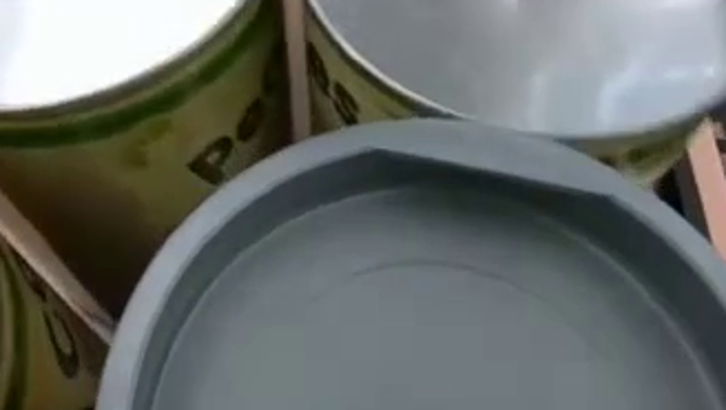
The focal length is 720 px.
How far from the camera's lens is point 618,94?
92 millimetres

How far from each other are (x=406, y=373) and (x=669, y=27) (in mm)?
57

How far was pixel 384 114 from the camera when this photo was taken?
0.097 meters

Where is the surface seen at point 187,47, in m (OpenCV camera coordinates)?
(-0.022, -0.019, 0.090)

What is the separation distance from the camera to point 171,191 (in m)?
0.109

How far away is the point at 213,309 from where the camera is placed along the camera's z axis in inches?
3.12

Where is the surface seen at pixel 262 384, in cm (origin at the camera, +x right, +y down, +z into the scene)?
(-1.1, 2.0, 7.7)

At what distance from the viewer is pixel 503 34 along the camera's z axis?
0.095m

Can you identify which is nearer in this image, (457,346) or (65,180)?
(457,346)

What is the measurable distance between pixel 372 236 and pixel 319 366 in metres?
0.016

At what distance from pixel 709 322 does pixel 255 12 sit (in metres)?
0.068

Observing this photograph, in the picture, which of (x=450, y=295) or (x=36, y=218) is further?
(x=36, y=218)

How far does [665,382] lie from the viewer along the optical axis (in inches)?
3.05

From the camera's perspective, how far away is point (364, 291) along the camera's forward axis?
0.082 metres

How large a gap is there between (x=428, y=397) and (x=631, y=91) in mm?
46

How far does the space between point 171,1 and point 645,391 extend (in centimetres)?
7.5

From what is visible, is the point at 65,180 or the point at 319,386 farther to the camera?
the point at 65,180

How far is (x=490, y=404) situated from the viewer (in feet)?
0.254

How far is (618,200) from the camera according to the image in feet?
0.258

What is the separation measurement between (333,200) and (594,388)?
0.119 feet

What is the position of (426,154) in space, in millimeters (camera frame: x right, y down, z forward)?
(7, -5, 80)
